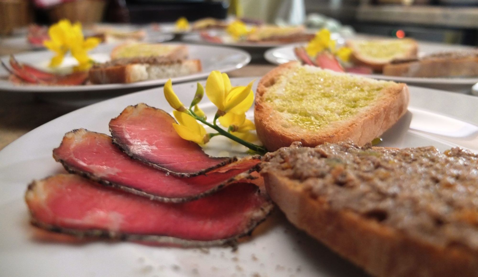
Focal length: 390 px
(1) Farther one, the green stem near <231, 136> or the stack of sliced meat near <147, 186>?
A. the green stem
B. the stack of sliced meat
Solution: A. the green stem
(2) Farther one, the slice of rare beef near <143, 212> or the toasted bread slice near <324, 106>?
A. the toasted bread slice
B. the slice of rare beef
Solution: A. the toasted bread slice
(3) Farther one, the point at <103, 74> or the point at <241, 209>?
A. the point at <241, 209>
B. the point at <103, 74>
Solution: B. the point at <103, 74>
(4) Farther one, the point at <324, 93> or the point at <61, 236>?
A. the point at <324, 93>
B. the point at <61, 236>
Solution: A. the point at <324, 93>
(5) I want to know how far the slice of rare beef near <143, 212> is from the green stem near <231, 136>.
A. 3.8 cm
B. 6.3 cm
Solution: B. 6.3 cm
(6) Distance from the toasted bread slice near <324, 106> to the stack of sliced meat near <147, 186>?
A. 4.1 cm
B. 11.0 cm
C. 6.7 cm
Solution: B. 11.0 cm
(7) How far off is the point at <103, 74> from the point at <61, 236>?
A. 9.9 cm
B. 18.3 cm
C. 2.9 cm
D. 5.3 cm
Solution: B. 18.3 cm
